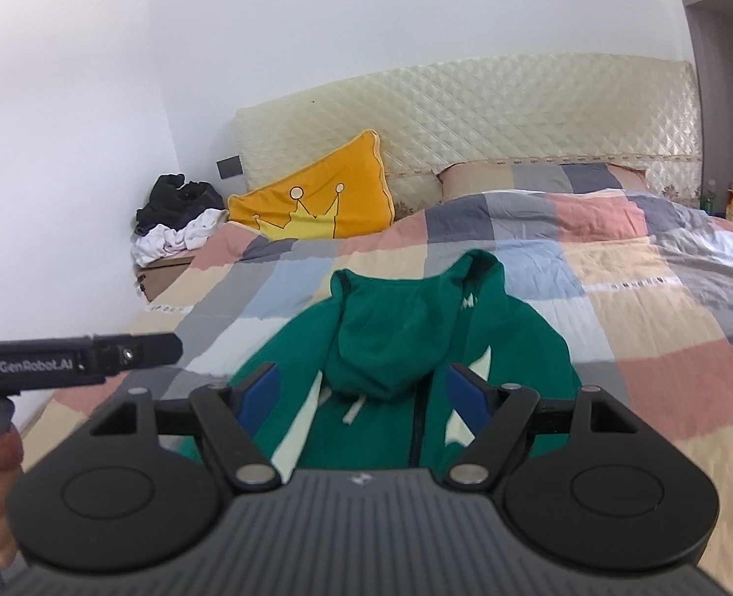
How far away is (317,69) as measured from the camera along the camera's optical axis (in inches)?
45.21

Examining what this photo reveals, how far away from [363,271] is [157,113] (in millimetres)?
1366

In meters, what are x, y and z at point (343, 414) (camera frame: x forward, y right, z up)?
(0.443, -0.029, -0.147)

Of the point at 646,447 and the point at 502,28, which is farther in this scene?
the point at 502,28

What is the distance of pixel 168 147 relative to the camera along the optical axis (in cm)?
144.0

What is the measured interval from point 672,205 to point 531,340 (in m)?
0.749

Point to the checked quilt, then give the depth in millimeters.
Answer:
(603,273), 642 millimeters

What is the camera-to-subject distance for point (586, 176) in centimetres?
88.6

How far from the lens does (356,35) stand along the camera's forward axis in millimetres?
1049

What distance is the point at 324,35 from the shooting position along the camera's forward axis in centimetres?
107.6

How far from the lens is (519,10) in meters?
0.849

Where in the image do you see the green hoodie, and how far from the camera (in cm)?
[406, 366], 45.2 cm

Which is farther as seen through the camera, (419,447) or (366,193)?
(366,193)

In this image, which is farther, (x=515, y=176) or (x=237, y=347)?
(x=515, y=176)

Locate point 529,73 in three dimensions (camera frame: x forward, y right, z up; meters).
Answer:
(0.907, 0.520, 0.702)

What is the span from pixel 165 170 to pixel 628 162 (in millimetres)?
1892

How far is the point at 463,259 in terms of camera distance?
2.011 ft

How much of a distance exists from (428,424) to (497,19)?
1232mm

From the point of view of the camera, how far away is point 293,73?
117.8 cm
